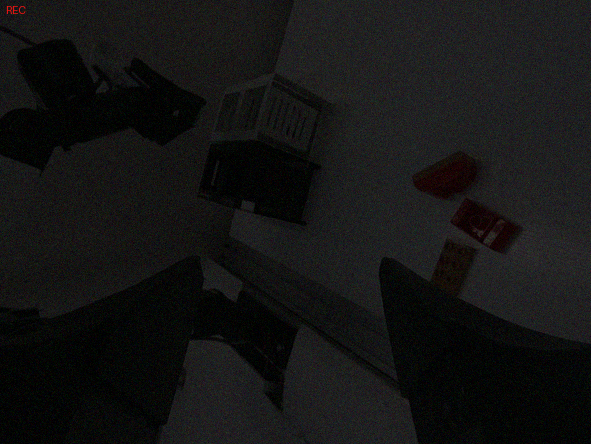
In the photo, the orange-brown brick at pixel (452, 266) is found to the right of the gripper.
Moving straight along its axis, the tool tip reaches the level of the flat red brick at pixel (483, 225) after 15 cm.
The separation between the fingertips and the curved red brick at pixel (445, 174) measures 30 cm.
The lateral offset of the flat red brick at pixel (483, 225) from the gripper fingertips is 19 cm right.
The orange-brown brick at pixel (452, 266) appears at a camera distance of 39 cm.
